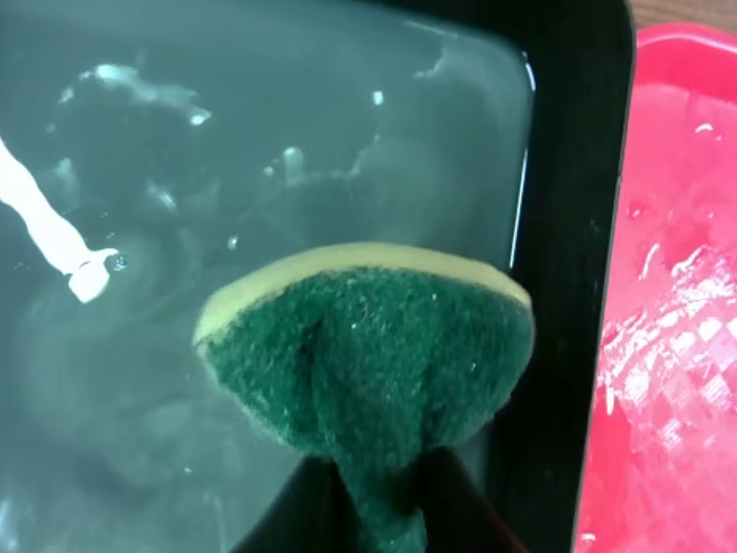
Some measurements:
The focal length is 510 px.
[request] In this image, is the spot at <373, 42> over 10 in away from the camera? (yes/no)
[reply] no
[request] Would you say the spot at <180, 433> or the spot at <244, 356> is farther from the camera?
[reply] spot at <180, 433>
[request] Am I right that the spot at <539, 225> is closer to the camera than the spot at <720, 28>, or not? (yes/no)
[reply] yes
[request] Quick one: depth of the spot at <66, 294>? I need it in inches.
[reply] 5.5
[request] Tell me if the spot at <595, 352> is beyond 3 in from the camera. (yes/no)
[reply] yes
